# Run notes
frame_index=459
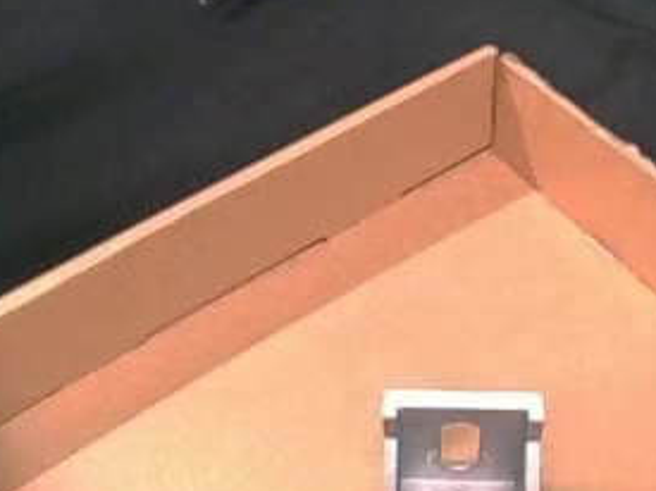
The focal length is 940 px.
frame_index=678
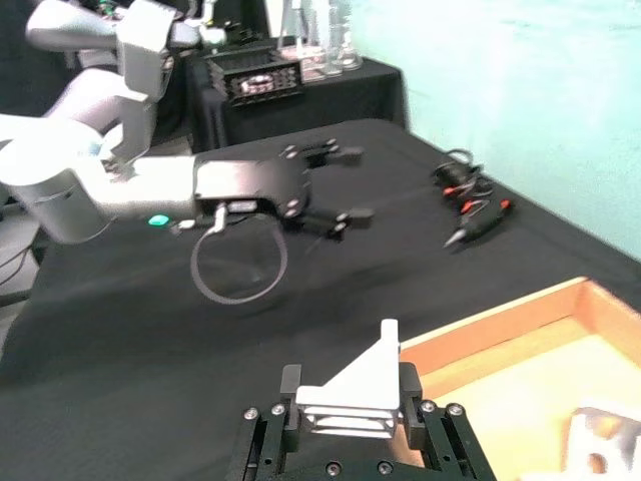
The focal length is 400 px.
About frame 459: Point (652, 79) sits 32.8 centimetres from the camera.
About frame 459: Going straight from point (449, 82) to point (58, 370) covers 14.1 centimetres.
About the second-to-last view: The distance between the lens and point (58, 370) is 26.0 centimetres.
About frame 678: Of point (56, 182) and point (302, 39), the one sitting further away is point (302, 39).
